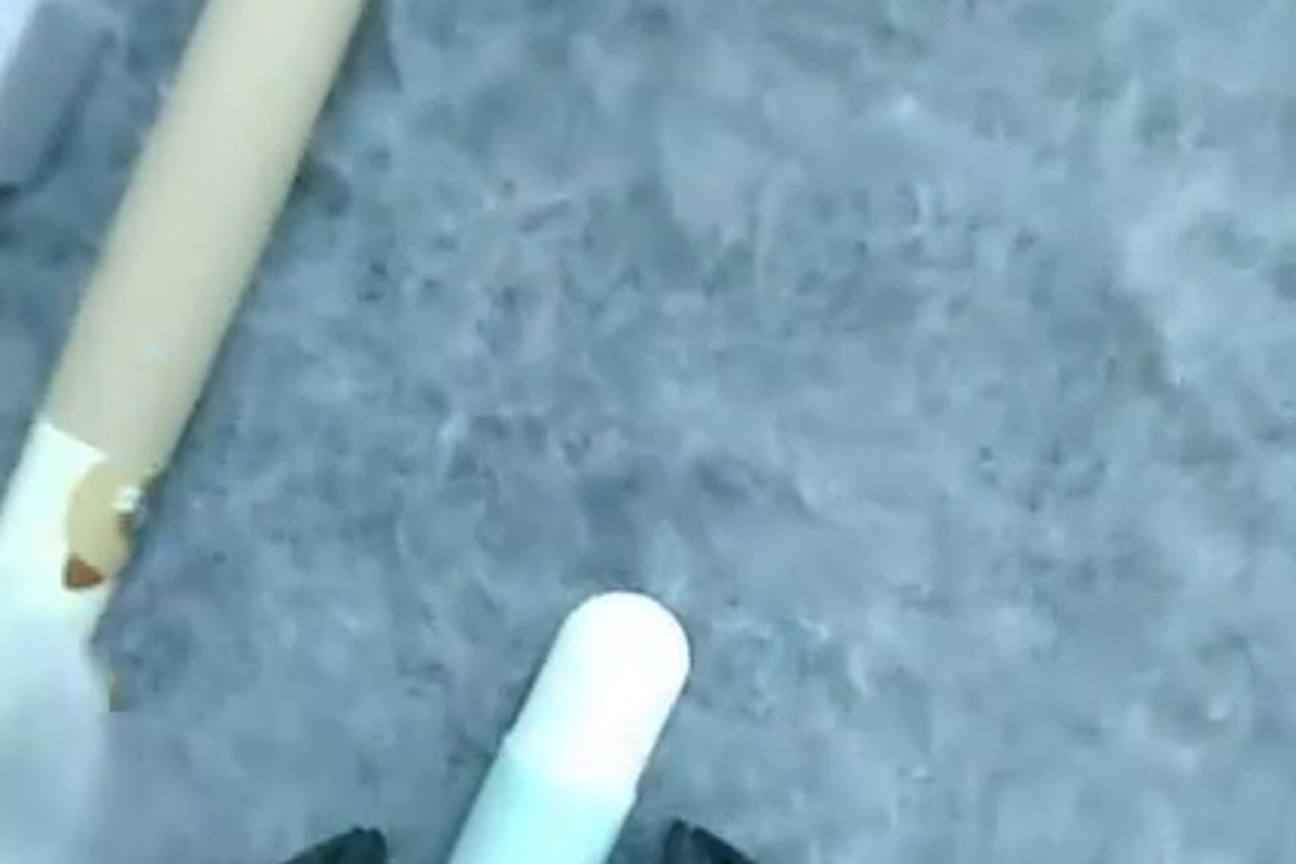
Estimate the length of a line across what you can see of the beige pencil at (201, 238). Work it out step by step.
True span: about 1.1 cm
Endpoints: (121, 204), (255, 261)
Span in the image = sqrt((255 - 121)^2 + (261 - 204)^2) = 146 px
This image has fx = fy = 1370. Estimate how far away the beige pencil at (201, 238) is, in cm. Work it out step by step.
Depth = focal length * true span / span in the image = 1370 * 1.1 / 146 = 10.3 cm
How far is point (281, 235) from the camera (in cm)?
11.2
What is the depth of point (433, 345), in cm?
11.3
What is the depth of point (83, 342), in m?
0.107
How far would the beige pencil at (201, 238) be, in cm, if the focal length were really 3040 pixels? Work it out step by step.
Depth = focal length * true span / span in the image = 3040 * 1.1 / 146 = 22.9 cm
